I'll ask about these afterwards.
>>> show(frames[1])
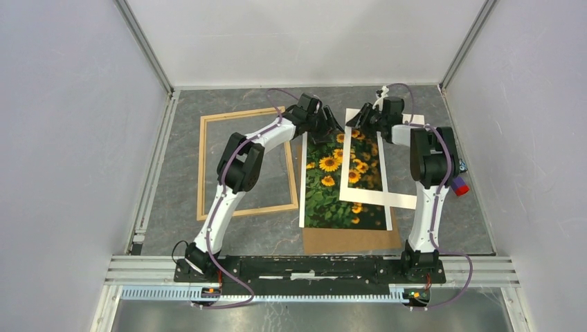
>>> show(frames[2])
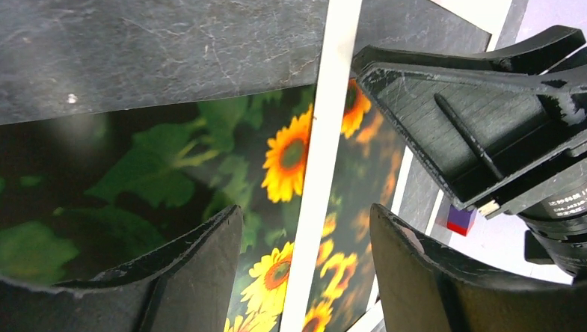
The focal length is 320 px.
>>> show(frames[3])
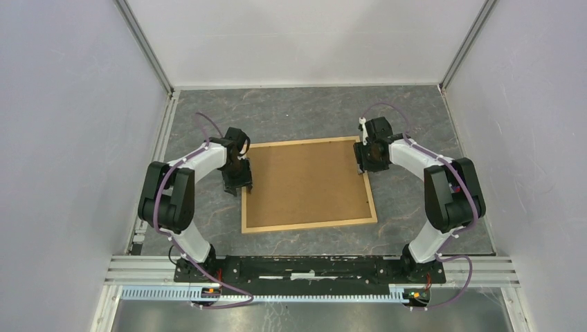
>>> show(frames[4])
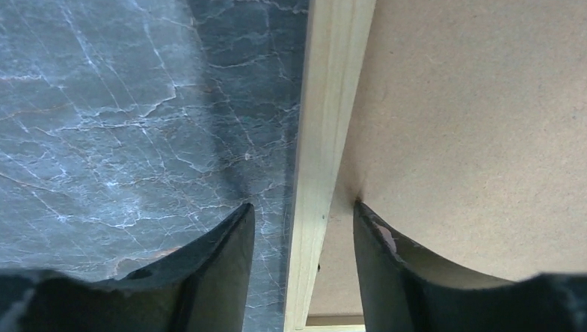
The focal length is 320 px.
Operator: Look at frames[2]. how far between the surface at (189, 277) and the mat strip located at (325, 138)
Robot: Approximately 11.7 centimetres.
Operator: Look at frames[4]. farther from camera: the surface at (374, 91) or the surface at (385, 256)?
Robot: The surface at (374, 91).
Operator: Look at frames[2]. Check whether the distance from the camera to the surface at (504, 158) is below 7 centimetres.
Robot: No.
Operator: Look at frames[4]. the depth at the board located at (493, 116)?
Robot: Approximately 11.2 centimetres.
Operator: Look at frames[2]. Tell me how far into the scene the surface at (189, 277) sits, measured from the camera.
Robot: Approximately 8.6 centimetres.
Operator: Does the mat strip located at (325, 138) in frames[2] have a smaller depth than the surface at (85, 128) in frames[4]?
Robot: No.
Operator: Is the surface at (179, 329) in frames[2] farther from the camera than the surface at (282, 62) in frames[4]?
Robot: No.
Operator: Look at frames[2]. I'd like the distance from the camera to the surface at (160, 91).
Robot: Approximately 10.9 centimetres.
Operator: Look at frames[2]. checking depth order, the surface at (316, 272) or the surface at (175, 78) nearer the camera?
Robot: The surface at (175, 78).
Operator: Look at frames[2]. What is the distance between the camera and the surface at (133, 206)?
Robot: Approximately 11.5 centimetres.
